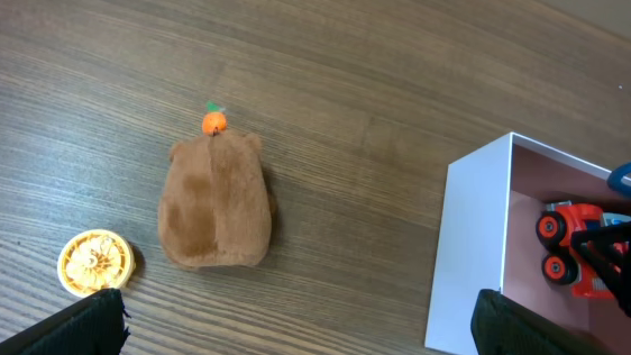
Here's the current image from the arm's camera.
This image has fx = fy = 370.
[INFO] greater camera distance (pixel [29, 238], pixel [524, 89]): pixel [524, 89]
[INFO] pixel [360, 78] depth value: 41.1 cm
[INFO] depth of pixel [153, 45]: 35.5 cm
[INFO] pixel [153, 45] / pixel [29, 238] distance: 20.7 cm
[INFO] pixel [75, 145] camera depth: 30.7 cm
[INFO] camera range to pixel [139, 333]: 27.9 cm
